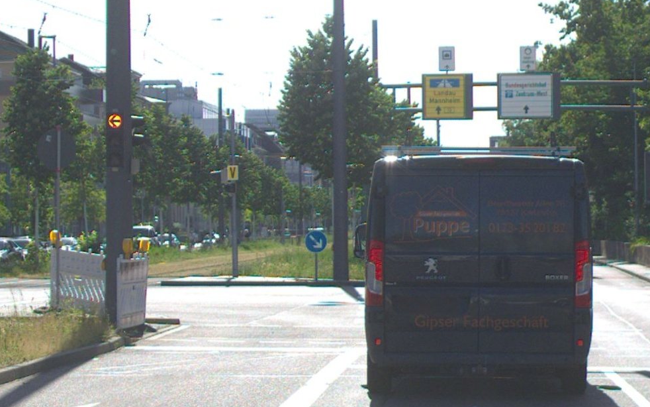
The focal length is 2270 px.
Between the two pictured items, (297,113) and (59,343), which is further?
(297,113)

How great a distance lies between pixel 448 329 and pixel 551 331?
2.99ft

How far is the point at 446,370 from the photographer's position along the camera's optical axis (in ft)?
68.7

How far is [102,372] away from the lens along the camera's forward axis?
2363cm

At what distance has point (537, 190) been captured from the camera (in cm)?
2006

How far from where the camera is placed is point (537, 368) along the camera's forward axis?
1988cm

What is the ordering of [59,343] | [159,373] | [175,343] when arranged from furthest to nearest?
[175,343]
[59,343]
[159,373]

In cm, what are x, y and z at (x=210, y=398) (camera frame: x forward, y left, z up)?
(1992, 101, -170)

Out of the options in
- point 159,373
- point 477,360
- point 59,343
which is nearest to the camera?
point 477,360

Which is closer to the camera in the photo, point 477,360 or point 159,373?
point 477,360

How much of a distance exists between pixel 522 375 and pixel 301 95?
163 ft

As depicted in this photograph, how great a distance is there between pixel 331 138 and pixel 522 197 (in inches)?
1917

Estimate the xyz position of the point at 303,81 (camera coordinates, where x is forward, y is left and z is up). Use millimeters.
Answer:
(68913, 642, 3674)

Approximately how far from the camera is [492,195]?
791 inches

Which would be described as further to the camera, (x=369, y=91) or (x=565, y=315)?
(x=369, y=91)

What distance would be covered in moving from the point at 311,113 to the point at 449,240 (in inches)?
1956

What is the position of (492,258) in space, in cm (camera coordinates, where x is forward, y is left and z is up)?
(1990, -147, -47)

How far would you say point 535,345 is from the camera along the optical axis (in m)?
20.0

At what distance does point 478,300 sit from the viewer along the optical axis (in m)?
20.1

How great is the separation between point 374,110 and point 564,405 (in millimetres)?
49484

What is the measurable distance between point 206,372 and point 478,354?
4.63m

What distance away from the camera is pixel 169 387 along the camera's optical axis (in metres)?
21.4

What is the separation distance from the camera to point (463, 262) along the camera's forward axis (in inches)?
790
